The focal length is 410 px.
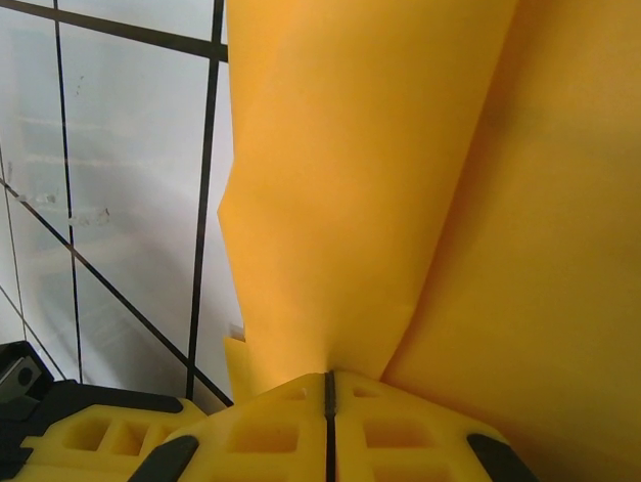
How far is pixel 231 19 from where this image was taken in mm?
89

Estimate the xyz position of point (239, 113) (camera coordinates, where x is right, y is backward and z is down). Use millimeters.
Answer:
(-19, -93, -29)

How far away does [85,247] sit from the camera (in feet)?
0.593

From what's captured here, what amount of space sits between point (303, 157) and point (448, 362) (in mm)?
46

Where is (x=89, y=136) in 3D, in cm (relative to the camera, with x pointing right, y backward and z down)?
(-8.9, -15.6, -4.0)

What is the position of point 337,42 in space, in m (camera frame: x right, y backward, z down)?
(0.003, -0.064, -0.032)

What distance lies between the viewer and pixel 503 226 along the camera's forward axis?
0.206ft

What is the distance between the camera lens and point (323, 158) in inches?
2.86

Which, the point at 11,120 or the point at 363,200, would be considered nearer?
the point at 363,200

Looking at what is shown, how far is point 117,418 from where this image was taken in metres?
0.117

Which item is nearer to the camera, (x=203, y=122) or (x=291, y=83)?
(x=291, y=83)

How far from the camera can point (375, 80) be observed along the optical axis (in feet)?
0.205

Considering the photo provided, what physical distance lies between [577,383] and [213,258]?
0.092 metres

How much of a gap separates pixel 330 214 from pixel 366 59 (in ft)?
0.088

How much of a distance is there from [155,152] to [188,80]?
0.028 metres

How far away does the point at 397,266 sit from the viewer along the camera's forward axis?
70 mm

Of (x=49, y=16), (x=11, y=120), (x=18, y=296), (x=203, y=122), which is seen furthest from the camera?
(x=18, y=296)

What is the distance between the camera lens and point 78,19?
0.143m

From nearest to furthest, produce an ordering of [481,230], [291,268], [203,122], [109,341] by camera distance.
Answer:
[481,230] < [291,268] < [203,122] < [109,341]

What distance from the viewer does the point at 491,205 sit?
0.063 m

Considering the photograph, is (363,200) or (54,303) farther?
(54,303)

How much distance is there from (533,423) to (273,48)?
0.081 metres

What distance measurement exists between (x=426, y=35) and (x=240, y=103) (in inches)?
1.87
